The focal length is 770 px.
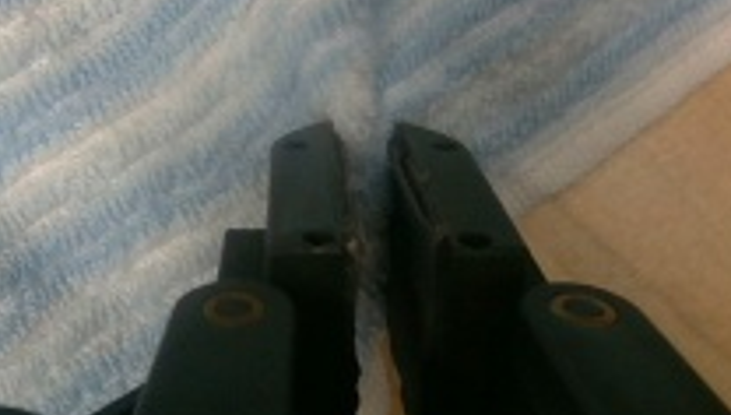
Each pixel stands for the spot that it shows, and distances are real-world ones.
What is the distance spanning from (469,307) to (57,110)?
2.20 inches

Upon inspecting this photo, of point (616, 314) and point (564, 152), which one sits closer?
point (616, 314)

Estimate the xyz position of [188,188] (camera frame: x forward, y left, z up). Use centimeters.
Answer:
(9.5, 2.3, 0.2)

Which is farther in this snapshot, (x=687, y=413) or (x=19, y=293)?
(x=19, y=293)

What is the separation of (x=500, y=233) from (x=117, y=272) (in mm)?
47

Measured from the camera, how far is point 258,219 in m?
0.10

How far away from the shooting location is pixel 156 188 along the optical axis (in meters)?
0.09

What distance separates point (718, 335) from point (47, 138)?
0.10m

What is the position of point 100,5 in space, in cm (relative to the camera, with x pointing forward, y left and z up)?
(9.2, 3.3, 2.5)

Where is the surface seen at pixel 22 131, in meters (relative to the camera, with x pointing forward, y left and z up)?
(0.092, 0.043, 0.010)

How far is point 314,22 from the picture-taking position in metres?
0.10

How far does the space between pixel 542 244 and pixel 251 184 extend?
1.84 inches

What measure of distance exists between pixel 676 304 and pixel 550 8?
0.171 feet

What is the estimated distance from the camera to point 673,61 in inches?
4.59

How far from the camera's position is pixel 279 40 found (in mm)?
95

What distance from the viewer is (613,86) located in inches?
4.55

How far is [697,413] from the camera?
6.2cm

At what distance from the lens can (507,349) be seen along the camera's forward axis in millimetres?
77

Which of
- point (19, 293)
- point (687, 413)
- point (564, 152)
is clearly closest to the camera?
point (687, 413)

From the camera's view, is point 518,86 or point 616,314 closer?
point 616,314

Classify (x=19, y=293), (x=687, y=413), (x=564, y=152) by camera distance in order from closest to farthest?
1. (x=687, y=413)
2. (x=19, y=293)
3. (x=564, y=152)

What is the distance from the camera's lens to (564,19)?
0.10 metres
